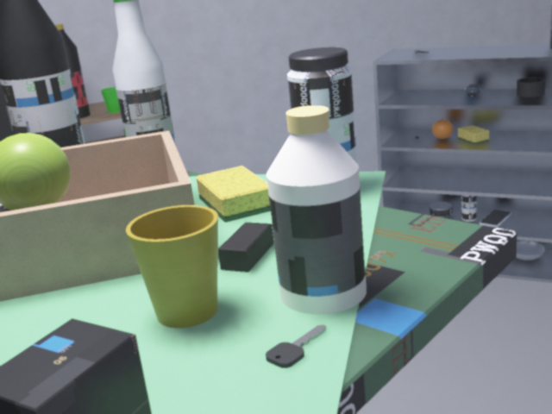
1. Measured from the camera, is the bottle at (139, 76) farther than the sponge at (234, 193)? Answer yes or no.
yes
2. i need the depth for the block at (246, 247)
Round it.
0.58m
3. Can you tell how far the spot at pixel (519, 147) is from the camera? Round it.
2.32m
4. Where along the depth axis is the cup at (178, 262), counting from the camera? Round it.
0.48m
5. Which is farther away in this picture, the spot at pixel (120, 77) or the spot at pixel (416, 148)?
the spot at pixel (416, 148)
